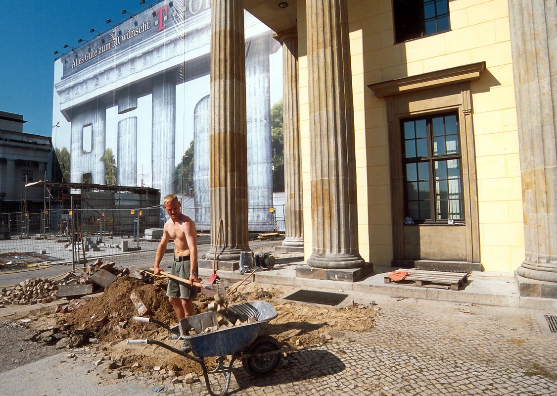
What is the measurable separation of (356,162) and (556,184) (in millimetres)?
4724

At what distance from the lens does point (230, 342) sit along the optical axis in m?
3.44

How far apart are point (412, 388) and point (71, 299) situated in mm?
7445

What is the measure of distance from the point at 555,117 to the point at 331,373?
19.8ft

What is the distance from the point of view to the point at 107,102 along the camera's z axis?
39.7m

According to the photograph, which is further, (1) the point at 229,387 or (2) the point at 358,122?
(2) the point at 358,122

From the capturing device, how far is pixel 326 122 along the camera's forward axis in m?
8.22

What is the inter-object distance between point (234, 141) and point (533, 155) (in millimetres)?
7200

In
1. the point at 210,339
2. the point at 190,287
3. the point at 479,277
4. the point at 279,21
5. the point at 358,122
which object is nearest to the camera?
the point at 210,339

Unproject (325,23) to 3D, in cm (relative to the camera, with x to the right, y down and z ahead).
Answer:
(117, -438, 839)

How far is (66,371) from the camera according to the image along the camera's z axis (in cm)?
398

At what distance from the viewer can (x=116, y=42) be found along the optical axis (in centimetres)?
3875

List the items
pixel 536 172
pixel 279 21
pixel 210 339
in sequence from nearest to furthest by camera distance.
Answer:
pixel 210 339, pixel 536 172, pixel 279 21

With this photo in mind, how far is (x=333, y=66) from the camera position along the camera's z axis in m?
8.29

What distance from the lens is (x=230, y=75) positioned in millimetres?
10172

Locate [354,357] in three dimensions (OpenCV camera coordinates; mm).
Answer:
(931, 1937, 4109)

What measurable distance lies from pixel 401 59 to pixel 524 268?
240 inches

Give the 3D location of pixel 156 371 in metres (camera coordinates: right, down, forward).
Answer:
(-1.40, 2.00, 3.86)

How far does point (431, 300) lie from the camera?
21.6 feet

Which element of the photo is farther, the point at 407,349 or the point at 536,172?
the point at 536,172

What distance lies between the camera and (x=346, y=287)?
24.7 feet

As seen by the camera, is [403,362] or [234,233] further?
[234,233]

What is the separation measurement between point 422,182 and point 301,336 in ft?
20.2
